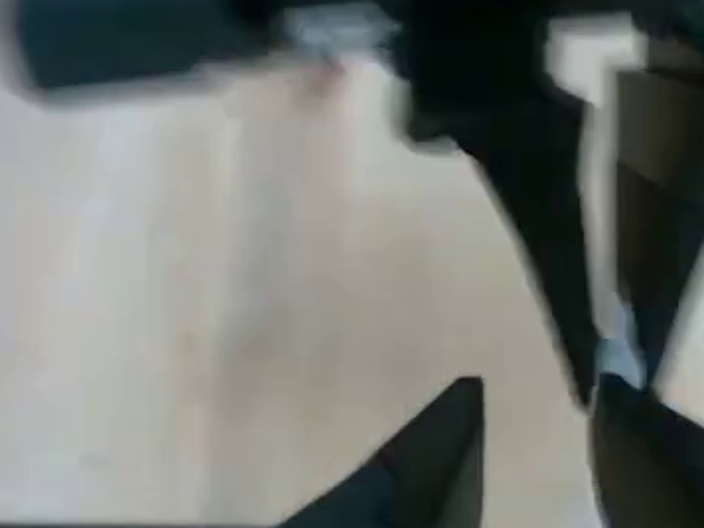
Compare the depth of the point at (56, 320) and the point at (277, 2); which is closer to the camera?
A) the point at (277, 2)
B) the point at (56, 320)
A
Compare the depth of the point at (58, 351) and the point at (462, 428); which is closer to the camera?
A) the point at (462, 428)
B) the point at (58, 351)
A
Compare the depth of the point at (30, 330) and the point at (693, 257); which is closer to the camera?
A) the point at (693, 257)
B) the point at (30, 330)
A
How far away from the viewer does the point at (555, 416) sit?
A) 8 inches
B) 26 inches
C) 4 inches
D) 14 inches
A
